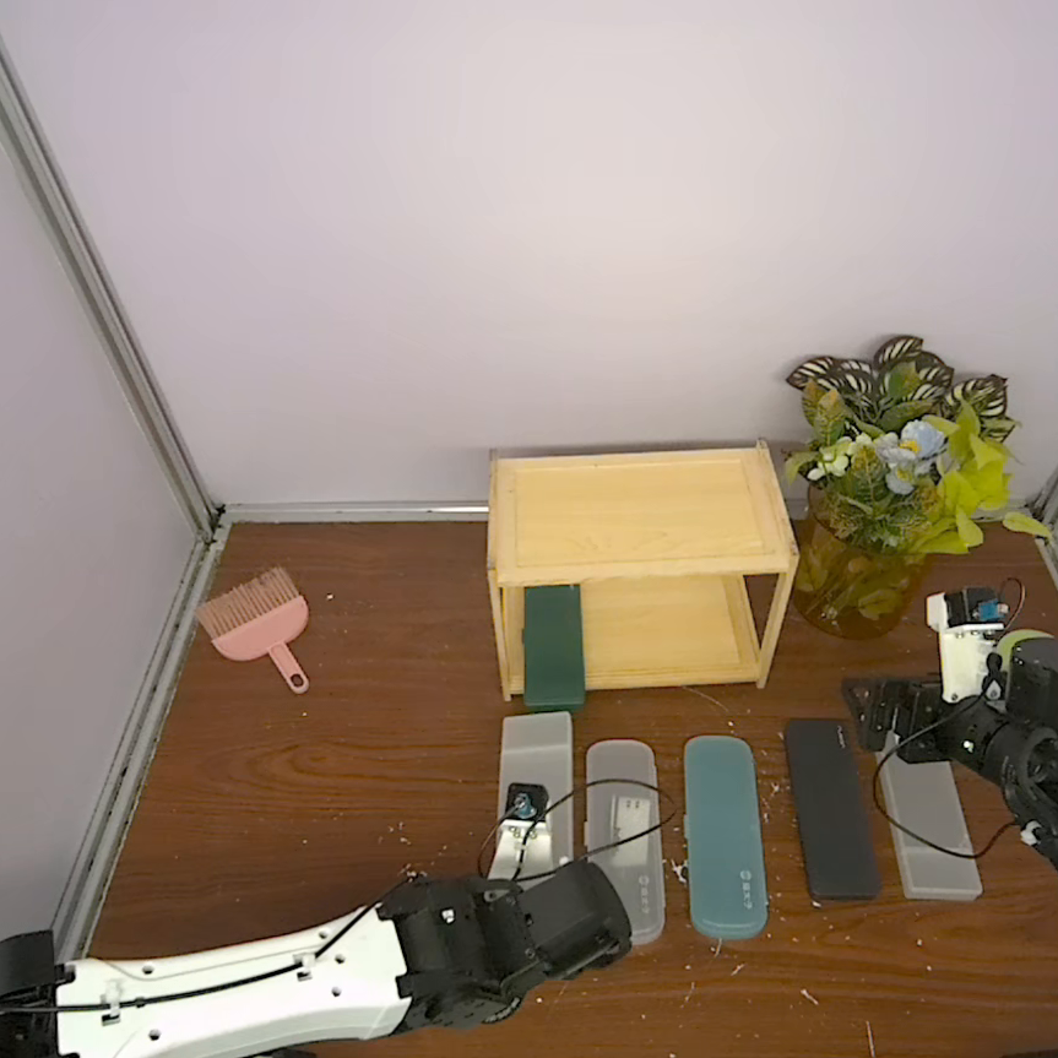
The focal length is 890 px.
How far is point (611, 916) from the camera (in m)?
0.596
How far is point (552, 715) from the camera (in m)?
0.924
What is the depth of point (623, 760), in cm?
97.7
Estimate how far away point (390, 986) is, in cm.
51.2
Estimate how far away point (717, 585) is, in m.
1.126
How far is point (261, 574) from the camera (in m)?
1.160
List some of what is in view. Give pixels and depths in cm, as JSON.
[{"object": "tall translucent white pencil case", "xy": [937, 844], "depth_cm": 70.1}, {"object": "teal pencil case", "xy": [730, 888], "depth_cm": 88.0}, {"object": "black pencil case", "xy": [840, 834], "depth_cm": 92.5}]
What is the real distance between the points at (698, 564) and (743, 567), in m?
0.045
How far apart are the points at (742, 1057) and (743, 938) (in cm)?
10.5
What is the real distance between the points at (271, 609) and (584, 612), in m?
0.398
